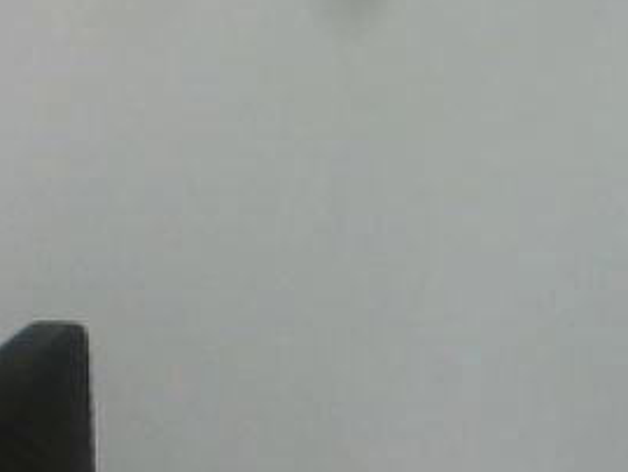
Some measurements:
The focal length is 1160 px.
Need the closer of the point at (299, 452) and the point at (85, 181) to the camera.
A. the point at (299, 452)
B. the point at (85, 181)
A.

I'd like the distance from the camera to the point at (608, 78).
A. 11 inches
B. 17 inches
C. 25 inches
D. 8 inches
B.

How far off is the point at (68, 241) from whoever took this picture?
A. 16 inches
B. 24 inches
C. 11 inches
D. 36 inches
A.

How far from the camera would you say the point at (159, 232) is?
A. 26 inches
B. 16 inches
B.

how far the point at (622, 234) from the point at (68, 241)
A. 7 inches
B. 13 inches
A.

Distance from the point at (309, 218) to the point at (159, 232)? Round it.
2 inches

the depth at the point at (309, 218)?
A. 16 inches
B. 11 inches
A.

